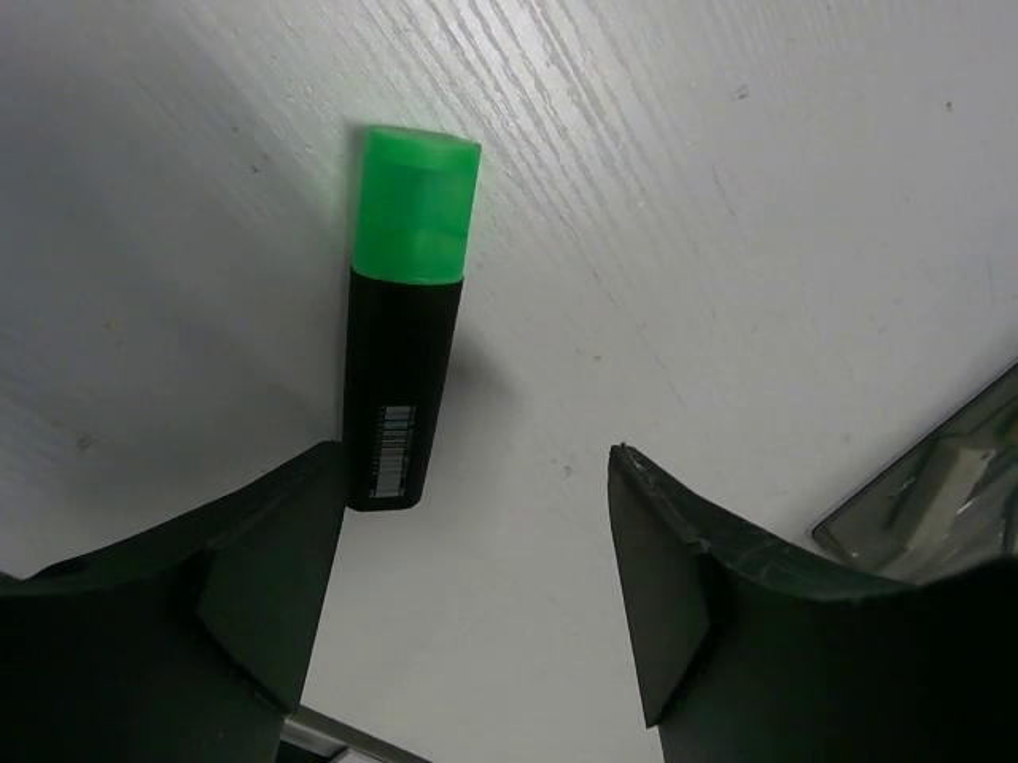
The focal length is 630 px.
I'm curious how wide the green-capped marker at pixel column 419, row 175 is. No need to be exact.
Best guess: 25 millimeters.

how far away is the green-capped marker at pixel column 419, row 175 from the camera in this shot
No need to be exact.
It's 137 millimeters away.

